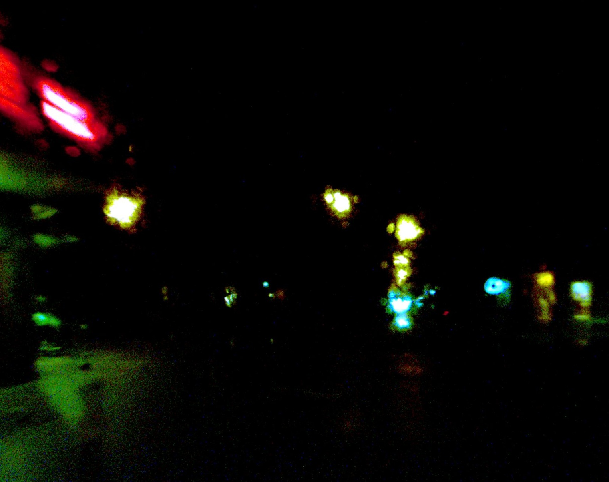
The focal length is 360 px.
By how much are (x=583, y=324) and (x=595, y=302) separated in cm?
155

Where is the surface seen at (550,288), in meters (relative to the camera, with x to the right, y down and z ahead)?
(15.21, 2.87, 19.95)

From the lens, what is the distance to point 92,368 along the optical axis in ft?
31.9

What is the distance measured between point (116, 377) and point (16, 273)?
106 inches

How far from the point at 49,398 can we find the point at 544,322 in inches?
1014

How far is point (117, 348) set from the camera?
1433 centimetres

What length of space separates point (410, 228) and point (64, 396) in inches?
1351

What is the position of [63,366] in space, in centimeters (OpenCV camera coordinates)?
(-544, 303, 916)

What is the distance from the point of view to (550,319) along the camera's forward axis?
1959 centimetres

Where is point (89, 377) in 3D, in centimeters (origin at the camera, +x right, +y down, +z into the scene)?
(-453, 305, 842)

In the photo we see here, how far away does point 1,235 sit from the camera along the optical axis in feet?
24.4

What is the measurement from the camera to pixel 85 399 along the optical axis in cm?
655

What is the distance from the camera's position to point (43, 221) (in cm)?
966

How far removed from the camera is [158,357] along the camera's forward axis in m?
11.7

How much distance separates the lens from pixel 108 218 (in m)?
51.6

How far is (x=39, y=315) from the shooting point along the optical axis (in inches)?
299
